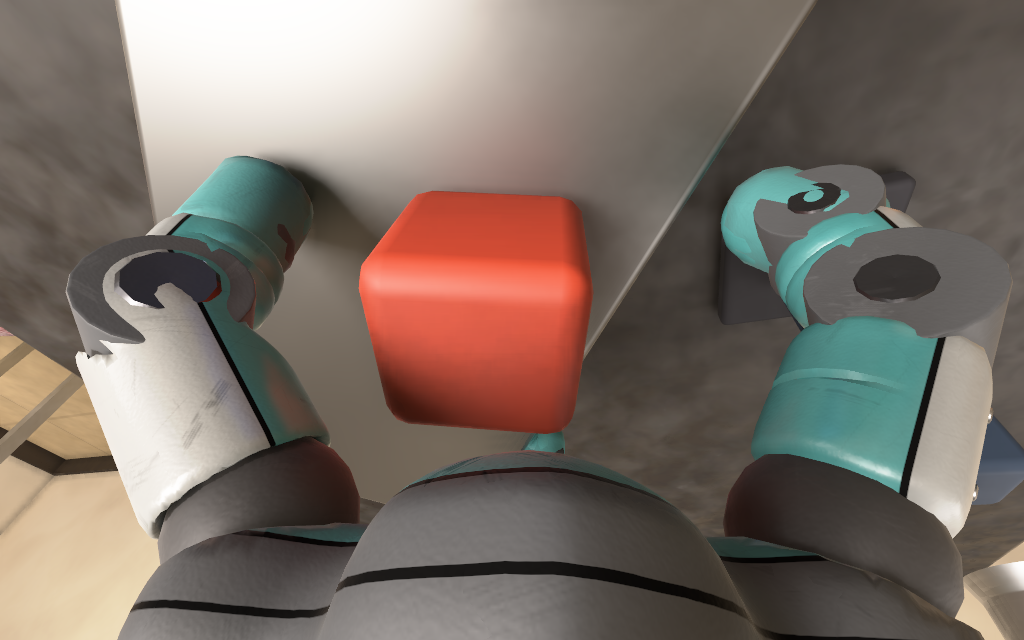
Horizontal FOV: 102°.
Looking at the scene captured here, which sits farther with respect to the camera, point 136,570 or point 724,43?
point 136,570

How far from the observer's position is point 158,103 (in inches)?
3.71

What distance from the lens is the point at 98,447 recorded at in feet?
7.694

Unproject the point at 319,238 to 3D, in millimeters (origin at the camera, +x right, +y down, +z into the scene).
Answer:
(-52, -22, 112)

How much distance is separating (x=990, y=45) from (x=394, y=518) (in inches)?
11.10

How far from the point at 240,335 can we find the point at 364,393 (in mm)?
86

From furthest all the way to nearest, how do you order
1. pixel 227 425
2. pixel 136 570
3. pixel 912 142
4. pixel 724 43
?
pixel 136 570, pixel 912 142, pixel 724 43, pixel 227 425

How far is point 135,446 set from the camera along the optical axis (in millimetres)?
54

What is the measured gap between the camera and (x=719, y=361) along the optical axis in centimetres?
31.6

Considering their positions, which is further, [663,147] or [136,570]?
[136,570]

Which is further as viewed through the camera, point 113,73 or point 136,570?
point 136,570

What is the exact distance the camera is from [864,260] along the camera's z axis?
6.7 centimetres

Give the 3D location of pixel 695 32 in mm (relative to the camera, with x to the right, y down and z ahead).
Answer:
(35, -55, 79)

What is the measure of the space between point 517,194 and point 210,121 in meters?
0.073

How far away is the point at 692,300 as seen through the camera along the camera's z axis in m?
0.277

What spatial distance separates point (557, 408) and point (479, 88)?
69 mm

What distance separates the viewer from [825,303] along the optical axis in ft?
0.215

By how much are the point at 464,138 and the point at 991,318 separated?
0.304 feet

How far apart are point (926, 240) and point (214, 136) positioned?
141mm

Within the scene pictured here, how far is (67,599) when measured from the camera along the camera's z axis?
1.797m

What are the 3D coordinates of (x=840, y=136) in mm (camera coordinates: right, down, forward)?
(159, -89, 201)

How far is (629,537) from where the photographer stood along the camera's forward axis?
30 mm

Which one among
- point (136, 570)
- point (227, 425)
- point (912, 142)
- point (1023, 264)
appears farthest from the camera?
point (136, 570)
